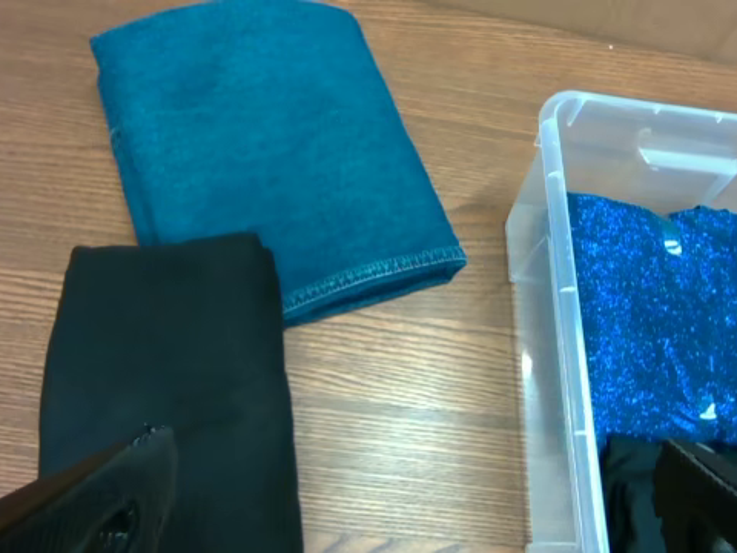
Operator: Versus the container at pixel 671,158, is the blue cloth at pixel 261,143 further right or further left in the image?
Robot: left
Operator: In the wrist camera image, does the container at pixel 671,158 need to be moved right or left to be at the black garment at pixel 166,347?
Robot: left
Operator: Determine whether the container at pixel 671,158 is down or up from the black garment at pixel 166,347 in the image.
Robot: up
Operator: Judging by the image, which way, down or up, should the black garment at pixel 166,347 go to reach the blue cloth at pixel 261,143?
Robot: up
